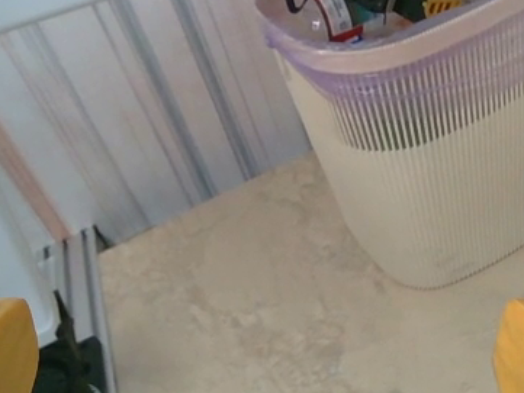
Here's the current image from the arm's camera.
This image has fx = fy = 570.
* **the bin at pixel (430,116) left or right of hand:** right
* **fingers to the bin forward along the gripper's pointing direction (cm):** 34.3
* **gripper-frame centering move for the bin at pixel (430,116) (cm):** right: 13.1, down: 13.1
